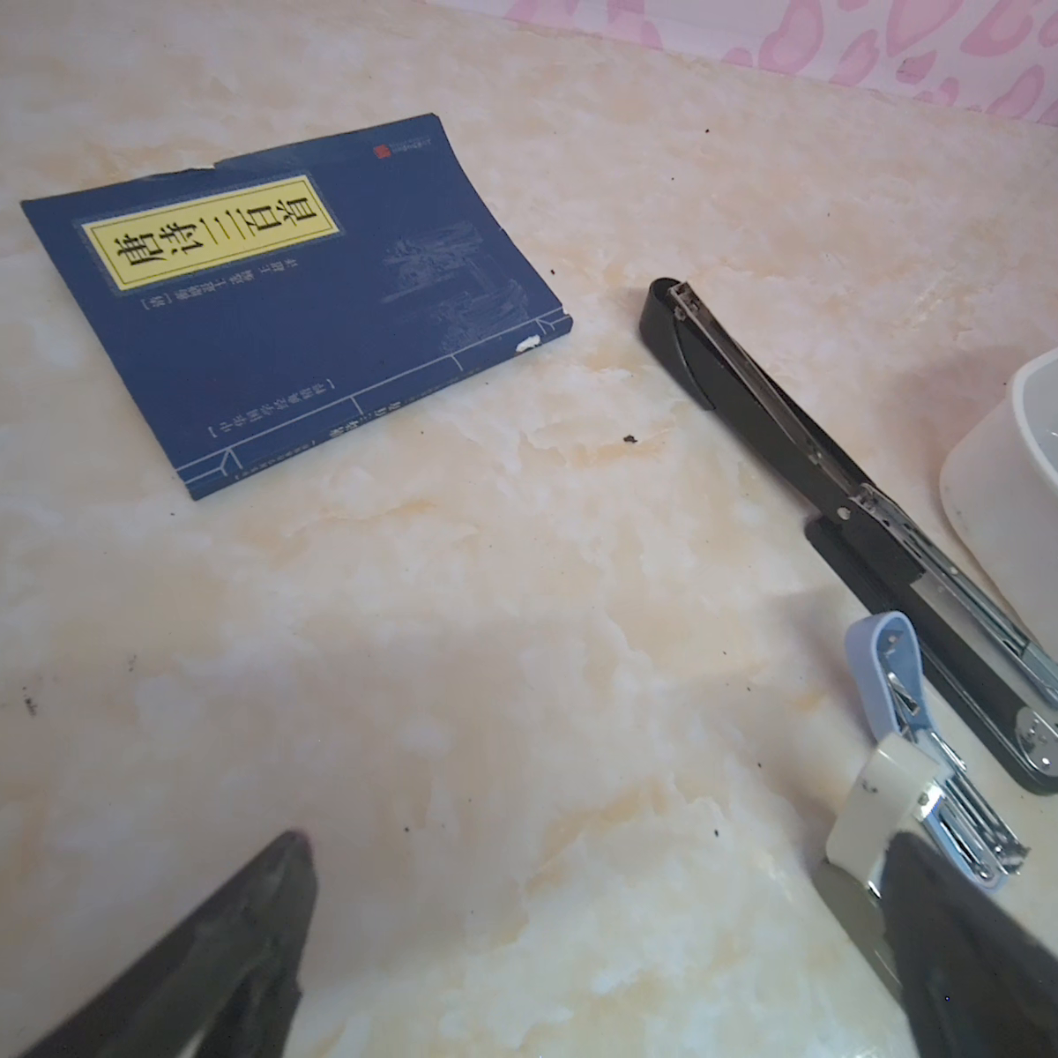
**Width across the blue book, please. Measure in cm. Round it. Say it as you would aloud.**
eighteen centimetres

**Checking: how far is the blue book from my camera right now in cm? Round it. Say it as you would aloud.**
twenty-five centimetres

